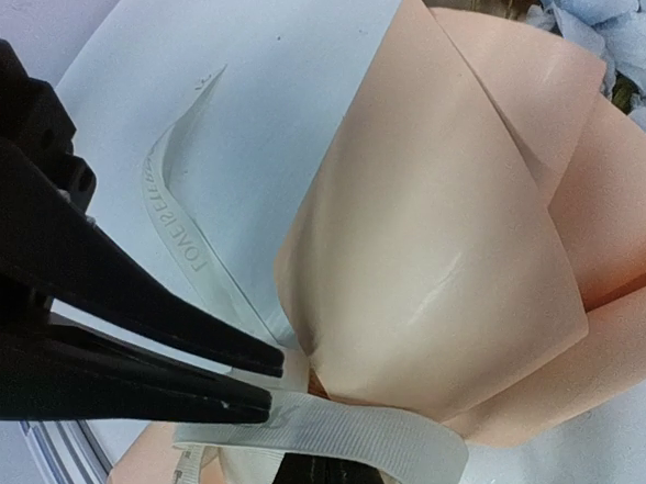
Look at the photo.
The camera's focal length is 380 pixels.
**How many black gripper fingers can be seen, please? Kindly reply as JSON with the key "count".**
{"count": 2}

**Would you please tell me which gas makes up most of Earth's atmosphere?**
Nitrogen

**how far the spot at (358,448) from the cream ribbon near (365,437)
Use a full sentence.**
The spot at (358,448) and the cream ribbon near (365,437) sit about 0.4 centimetres from each other.

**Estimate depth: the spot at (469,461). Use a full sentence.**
The estimated depth of the spot at (469,461) from the camera is 14.4 centimetres.

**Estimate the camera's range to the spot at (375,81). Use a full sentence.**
The z-distance from the camera to the spot at (375,81) is 9.5 centimetres.

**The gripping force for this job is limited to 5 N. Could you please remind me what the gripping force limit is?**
5 N

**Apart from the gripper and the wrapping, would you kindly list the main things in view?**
A pale ribbon and light blue petals.

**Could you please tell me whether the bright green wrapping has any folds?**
It has folds, but it's peach, not green.

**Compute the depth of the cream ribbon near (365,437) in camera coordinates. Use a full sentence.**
The scene depth at the cream ribbon near (365,437) is 7.3 centimetres.

